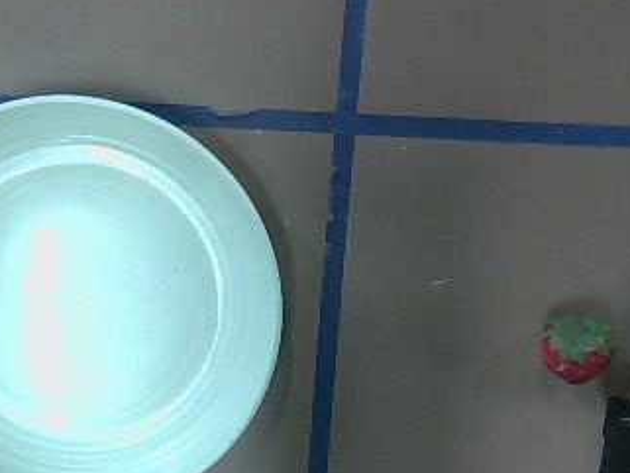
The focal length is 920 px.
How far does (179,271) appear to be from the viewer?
0.434 meters

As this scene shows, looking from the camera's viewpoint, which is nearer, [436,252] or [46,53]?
[46,53]

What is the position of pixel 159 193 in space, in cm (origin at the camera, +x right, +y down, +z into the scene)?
(-7.3, -2.0, 42.7)

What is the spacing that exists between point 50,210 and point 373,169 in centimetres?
15.4

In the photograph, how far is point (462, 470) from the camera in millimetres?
468

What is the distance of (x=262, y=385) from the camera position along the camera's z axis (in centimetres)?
42.8

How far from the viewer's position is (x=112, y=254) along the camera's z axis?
0.430 m

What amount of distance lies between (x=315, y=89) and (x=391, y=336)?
12.5cm

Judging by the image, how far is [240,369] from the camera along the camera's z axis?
43.4 cm

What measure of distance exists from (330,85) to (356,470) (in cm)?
19.1

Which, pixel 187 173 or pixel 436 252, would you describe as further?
pixel 436 252

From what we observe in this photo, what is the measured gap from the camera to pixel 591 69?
0.443m

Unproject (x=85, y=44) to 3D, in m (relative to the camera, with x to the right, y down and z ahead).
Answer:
(-0.106, -0.089, 0.421)

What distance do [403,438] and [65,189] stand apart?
207mm

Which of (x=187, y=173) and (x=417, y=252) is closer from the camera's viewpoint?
(x=187, y=173)

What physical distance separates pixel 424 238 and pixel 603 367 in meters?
0.101

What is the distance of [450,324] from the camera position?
0.455 m

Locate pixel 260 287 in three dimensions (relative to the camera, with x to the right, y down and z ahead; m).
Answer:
(-0.026, 0.024, 0.428)

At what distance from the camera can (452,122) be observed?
441mm

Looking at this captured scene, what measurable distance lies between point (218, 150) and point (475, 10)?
0.133 meters

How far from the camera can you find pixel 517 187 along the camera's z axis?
17.64 inches
